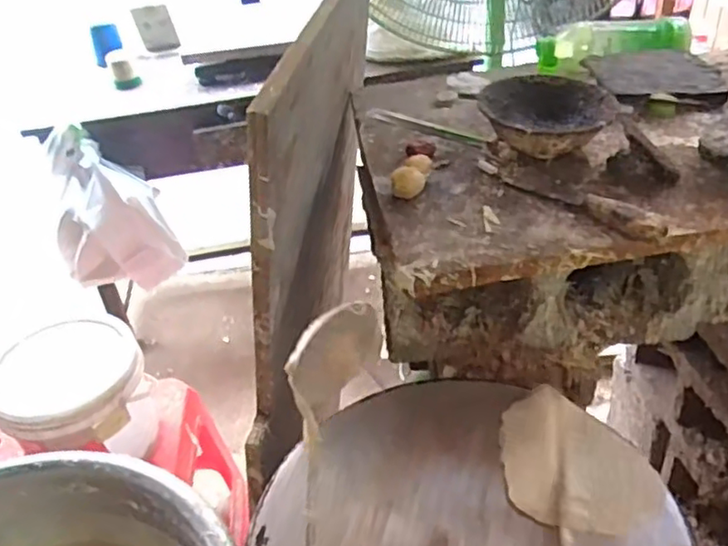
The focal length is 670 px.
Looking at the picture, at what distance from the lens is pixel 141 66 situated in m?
1.859

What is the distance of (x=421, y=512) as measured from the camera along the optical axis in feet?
1.938

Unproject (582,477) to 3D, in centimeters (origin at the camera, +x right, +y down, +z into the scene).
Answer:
(19.3, 18.1, 58.9)

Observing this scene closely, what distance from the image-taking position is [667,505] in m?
0.575

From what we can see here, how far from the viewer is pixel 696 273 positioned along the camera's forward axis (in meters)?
0.739

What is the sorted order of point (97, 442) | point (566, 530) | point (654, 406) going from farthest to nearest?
point (654, 406) > point (97, 442) > point (566, 530)

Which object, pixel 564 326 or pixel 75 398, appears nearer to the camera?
pixel 564 326

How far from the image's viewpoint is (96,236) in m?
1.772

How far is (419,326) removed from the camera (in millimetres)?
813

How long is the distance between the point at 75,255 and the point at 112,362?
0.765 meters

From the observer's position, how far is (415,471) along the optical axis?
624 mm

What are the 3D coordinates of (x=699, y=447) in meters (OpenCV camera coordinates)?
(0.572, 0.298, 1.133)

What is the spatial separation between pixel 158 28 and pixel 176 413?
1.158 m

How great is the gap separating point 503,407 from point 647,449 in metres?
0.758

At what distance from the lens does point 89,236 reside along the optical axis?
176.2 cm

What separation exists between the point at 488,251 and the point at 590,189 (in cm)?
14.5

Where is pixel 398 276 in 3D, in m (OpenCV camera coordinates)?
(0.033, 0.003, 0.620)

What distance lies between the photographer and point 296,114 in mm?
652

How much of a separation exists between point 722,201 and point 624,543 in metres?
0.340

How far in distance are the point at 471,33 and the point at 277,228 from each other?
116.2cm

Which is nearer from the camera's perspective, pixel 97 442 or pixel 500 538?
pixel 500 538

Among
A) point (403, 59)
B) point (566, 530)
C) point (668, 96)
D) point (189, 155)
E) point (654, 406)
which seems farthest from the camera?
point (189, 155)

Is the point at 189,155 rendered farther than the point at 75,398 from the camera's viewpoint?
Yes
